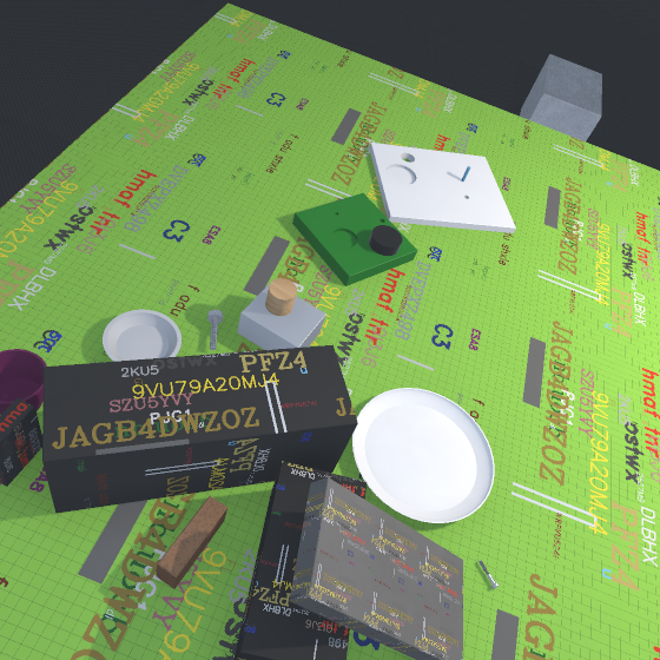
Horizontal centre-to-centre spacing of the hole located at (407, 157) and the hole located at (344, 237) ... 8 inches
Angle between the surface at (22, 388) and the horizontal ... 0°
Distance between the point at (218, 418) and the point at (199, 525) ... 3 inches
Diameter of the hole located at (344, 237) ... 1 inch
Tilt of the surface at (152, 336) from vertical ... 90°
